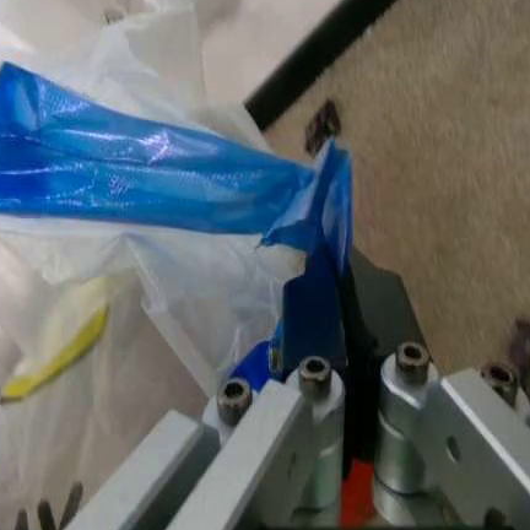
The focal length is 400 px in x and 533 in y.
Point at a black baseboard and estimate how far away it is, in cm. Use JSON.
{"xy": [324, 37], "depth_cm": 51.6}
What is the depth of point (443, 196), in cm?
41.8
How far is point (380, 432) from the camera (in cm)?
9.1
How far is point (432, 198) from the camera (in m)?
0.42
